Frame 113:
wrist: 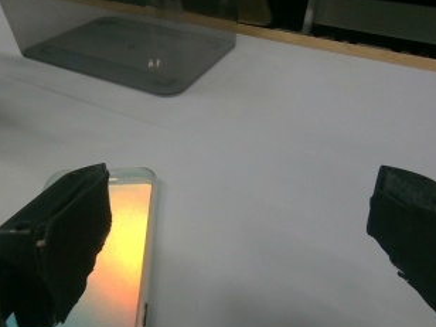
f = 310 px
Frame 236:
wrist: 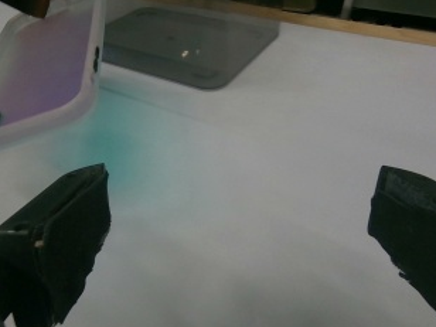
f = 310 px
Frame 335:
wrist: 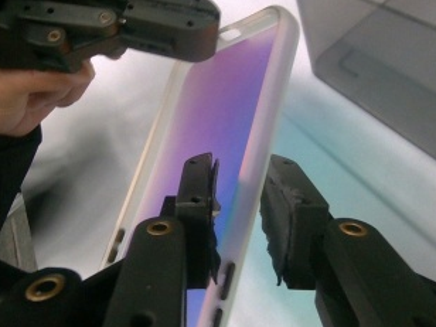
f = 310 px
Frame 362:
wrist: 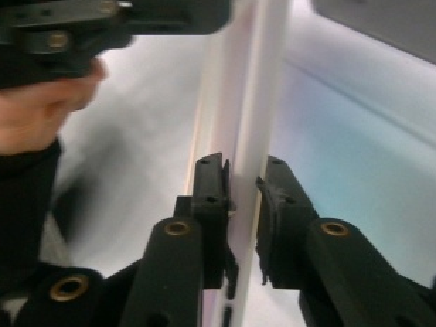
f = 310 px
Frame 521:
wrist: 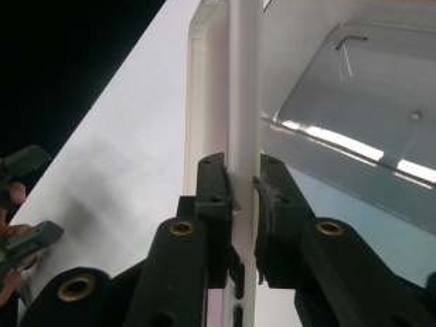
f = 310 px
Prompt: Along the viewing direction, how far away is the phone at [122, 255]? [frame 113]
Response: 17.1cm.

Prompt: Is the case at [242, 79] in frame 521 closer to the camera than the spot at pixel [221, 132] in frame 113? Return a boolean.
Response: True

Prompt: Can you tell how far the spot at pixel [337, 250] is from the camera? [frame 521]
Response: 6.5cm.

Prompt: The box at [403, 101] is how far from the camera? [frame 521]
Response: 26.3cm.

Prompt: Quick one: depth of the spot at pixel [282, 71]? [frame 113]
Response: 34.7cm.

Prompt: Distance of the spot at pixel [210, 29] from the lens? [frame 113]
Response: 31.7cm.

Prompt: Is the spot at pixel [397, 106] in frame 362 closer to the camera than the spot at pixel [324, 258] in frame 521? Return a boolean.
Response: False

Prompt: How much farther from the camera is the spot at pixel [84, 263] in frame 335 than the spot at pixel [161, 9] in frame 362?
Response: 15.6cm.

